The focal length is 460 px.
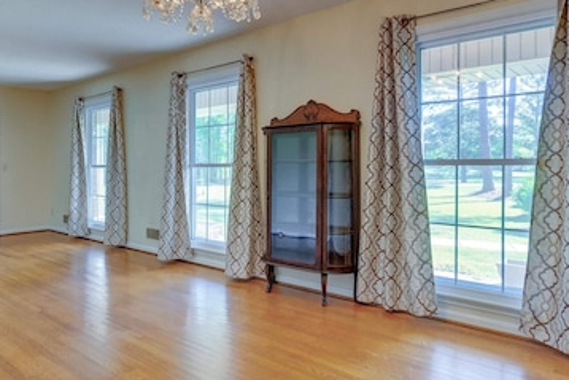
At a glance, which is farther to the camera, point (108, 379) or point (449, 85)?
point (449, 85)

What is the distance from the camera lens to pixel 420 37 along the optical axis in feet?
11.8

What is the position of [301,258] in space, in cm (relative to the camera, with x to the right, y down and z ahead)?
(12, 59, 411)

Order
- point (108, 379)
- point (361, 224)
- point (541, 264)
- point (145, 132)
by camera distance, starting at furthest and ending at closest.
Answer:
point (145, 132)
point (361, 224)
point (541, 264)
point (108, 379)

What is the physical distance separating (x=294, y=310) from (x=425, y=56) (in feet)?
7.29

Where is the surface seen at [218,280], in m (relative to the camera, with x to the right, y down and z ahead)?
(-0.68, 0.90, 4.68)

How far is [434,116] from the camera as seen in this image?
144 inches

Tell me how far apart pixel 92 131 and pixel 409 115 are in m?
5.17

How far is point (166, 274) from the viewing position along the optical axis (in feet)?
16.0

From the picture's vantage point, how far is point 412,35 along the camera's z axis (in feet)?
11.7

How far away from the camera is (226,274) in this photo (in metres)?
4.75

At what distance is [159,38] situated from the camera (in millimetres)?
4695

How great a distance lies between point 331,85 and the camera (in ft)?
13.5

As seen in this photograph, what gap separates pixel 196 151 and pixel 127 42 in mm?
1457

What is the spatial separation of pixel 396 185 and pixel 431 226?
1.34 feet

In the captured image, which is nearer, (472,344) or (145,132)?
(472,344)

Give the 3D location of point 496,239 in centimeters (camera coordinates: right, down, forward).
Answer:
(144, 33, 342)

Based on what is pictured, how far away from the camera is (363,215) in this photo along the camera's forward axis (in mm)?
3833

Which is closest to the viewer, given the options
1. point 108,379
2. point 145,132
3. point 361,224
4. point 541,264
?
point 108,379

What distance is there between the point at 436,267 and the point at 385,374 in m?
1.26

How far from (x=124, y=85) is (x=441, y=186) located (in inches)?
175

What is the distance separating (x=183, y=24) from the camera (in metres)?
4.29

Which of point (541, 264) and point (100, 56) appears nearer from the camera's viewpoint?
point (541, 264)
